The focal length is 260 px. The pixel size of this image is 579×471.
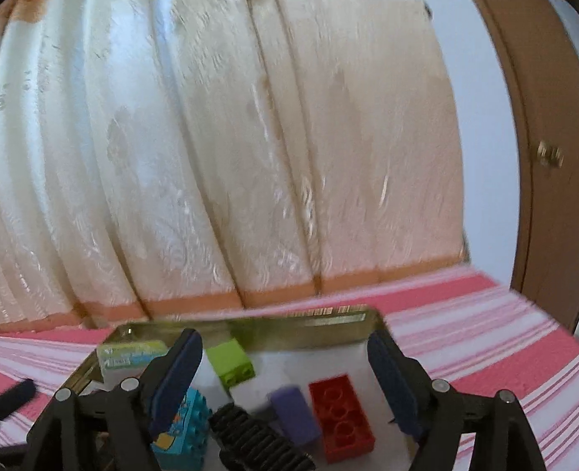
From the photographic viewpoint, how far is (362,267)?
1.127 feet

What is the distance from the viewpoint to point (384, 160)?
11.63 inches

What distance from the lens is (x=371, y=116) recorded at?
0.27m

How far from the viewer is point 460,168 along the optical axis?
29.8 cm

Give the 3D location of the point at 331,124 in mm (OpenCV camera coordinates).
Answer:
(47, -125, 268)

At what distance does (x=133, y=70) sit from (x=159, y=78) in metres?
0.04

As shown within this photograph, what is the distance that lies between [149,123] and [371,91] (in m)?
0.26

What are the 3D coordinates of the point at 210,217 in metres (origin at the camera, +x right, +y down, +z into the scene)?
(-0.097, -0.024, 0.309)

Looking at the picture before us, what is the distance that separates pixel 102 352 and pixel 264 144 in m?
0.28

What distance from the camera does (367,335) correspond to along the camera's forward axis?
8.85 inches

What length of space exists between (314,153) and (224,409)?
258 mm

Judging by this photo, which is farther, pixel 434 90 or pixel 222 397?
pixel 434 90

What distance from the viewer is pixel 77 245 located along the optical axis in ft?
0.95

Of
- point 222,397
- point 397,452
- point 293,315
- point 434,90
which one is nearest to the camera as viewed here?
point 397,452

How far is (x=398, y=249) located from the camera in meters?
0.34

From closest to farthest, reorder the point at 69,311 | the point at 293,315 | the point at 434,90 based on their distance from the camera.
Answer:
1. the point at 293,315
2. the point at 434,90
3. the point at 69,311

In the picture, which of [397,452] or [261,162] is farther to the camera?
[261,162]

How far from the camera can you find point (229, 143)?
0.29 metres

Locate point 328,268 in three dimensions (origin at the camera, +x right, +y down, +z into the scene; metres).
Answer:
(0.052, 0.044, 0.337)

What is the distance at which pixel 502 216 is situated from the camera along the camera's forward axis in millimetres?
414

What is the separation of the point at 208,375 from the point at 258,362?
53 millimetres

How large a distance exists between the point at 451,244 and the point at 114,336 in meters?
0.48

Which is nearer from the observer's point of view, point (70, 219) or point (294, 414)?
point (294, 414)
